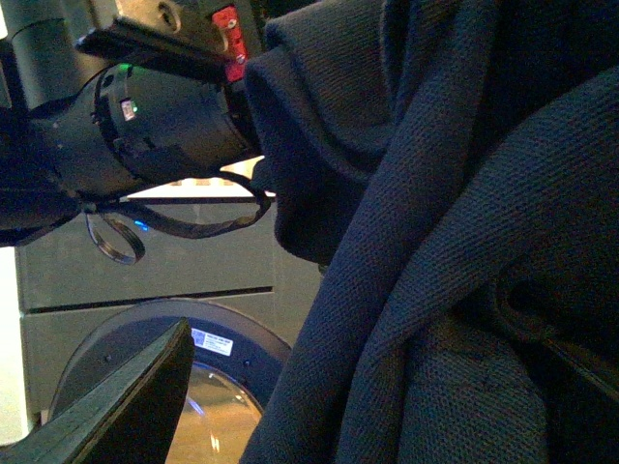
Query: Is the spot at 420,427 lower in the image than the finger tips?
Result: Yes.
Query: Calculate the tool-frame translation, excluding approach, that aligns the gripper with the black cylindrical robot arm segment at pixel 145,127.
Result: Go 0.066 metres left and 0.036 metres up.
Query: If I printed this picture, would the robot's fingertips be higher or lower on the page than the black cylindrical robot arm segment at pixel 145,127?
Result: The robot's fingertips are lower in the picture.
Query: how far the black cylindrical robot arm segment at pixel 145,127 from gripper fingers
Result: Looks like 0.096 metres.
